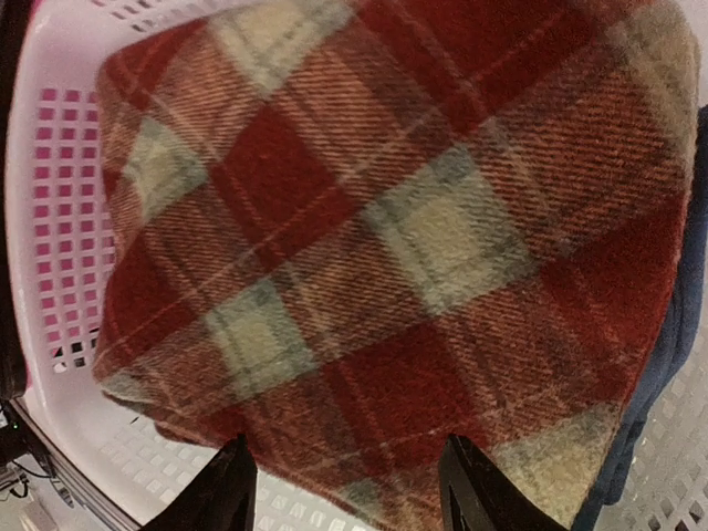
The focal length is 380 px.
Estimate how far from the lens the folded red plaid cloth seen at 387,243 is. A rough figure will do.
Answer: Approx. 12 centimeters
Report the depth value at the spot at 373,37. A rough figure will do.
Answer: Approx. 10 centimeters
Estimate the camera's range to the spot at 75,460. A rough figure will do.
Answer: Approx. 17 centimeters
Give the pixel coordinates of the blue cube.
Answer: Not in frame
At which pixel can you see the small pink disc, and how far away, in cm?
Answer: Not found
